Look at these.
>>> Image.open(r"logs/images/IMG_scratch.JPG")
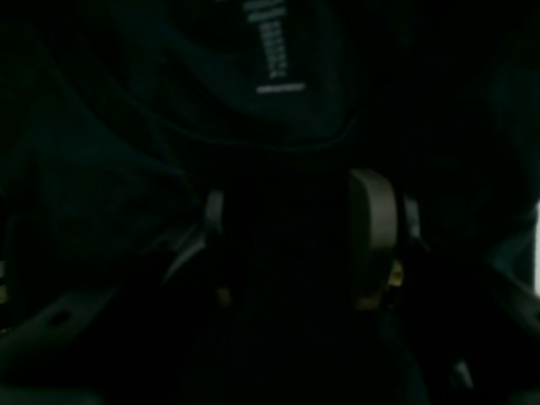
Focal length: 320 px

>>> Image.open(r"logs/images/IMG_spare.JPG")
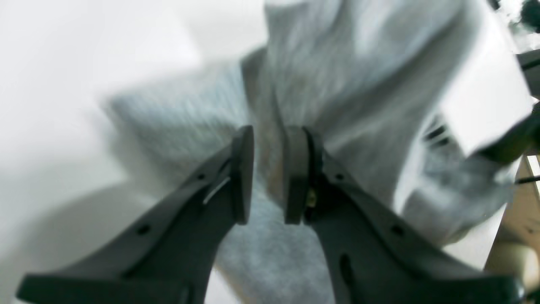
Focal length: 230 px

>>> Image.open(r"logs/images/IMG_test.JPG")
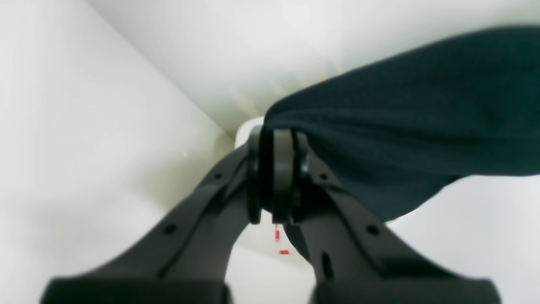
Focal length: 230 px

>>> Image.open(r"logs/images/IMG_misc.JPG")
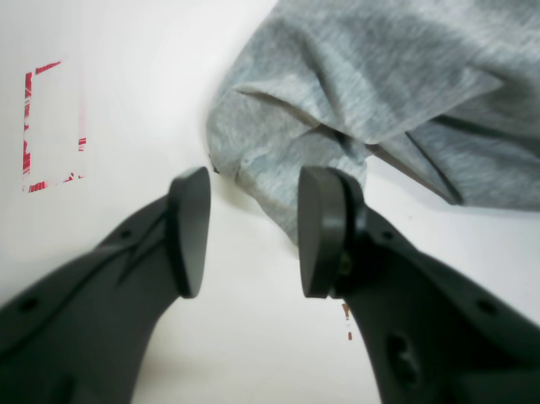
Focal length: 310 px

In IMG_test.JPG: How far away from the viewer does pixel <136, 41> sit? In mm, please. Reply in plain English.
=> The camera is 534 millimetres from pixel <136, 41>.
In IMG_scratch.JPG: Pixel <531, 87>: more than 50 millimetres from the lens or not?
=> Yep
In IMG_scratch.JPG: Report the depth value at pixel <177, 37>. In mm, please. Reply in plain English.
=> Approximately 120 millimetres.
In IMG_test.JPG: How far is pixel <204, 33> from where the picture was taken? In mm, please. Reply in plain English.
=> Looks like 514 millimetres.
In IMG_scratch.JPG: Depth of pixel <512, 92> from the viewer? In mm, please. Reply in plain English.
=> 102 millimetres from the camera.
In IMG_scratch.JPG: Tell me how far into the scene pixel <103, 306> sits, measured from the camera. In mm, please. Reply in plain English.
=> Roughly 65 millimetres.
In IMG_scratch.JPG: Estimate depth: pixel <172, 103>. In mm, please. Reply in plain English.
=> Maybe 124 millimetres.
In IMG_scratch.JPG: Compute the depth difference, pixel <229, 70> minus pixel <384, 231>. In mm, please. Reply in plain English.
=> By about 36 millimetres.
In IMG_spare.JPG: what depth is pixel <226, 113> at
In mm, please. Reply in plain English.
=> 152 millimetres or so.
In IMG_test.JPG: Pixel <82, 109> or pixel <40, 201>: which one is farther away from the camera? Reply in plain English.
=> It would be pixel <82, 109>.
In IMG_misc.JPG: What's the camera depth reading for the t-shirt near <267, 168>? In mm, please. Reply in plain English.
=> It's 221 millimetres away.
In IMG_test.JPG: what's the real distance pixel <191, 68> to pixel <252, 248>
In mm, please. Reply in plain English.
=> 469 millimetres or so.
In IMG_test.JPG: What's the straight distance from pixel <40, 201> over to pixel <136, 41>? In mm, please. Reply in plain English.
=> About 387 millimetres.
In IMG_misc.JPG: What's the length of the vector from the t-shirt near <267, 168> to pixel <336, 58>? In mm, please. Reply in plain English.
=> 85 millimetres or so.
